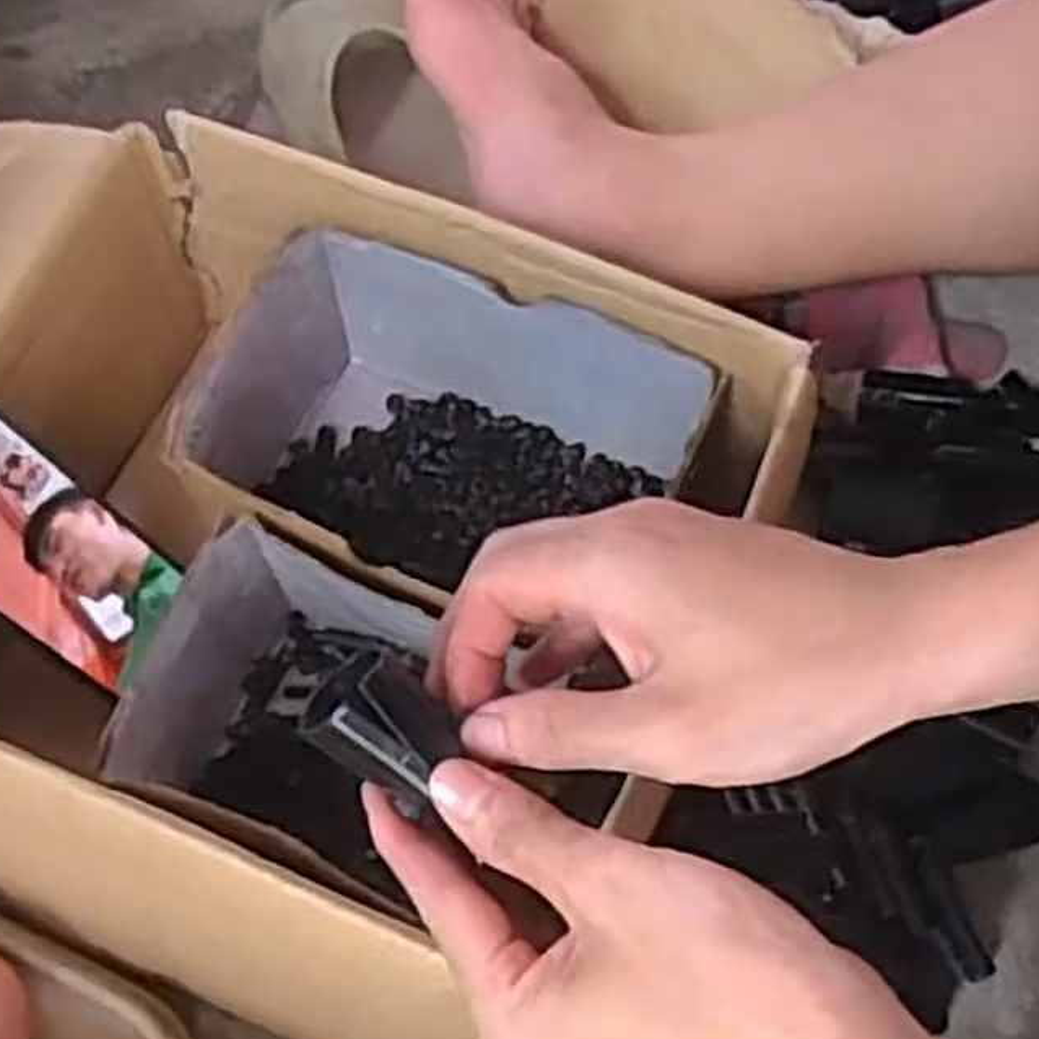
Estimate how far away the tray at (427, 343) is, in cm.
60.0
